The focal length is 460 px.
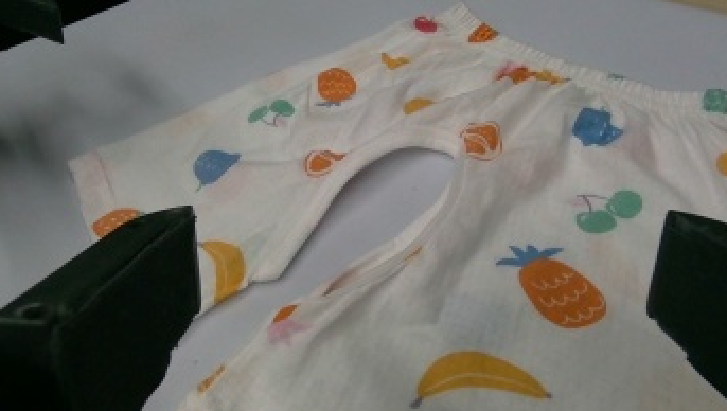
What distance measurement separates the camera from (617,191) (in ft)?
0.690

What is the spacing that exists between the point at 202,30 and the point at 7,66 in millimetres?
175

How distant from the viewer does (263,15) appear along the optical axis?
15.59 inches

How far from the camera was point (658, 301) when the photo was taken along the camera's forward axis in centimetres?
8.4

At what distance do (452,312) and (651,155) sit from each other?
13.2 cm

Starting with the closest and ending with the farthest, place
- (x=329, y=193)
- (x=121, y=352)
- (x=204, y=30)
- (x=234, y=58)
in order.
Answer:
(x=121, y=352) → (x=329, y=193) → (x=234, y=58) → (x=204, y=30)

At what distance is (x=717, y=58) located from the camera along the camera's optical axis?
0.264 meters

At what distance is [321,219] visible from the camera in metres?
0.229

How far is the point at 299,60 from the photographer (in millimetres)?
338

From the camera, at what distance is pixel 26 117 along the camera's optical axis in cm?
34.2

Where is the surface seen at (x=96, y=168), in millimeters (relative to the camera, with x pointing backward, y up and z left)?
(-282, 23, 162)

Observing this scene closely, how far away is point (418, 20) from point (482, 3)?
66 millimetres

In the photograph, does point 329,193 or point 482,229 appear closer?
point 482,229

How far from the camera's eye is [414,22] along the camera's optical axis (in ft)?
1.071

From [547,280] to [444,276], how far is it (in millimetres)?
42

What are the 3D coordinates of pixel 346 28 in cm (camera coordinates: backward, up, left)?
(-35.8, 14.0, 1.3)

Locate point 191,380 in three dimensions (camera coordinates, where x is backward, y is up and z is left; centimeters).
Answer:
(-18.7, -6.9, 6.8)

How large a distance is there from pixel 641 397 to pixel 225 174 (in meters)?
0.215

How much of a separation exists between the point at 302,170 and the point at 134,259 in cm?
18.1

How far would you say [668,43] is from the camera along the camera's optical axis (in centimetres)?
28.1

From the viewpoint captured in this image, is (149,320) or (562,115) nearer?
(149,320)

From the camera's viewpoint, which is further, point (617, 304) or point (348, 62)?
point (348, 62)

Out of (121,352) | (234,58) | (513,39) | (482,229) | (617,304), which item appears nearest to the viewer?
(121,352)
